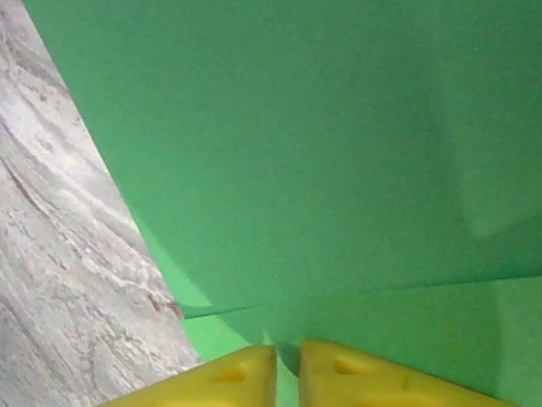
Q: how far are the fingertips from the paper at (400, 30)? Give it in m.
0.059 metres from the fingertips.
